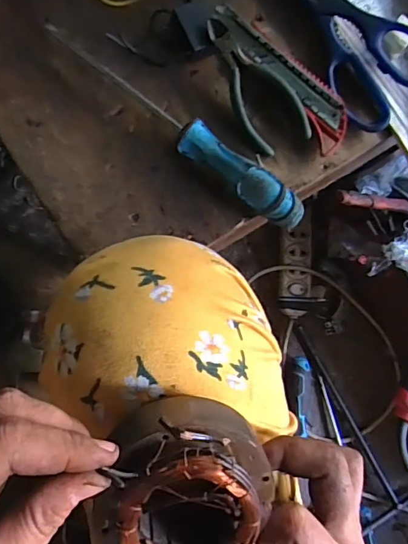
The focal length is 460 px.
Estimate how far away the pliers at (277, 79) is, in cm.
37.2
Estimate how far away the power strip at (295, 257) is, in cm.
68.1
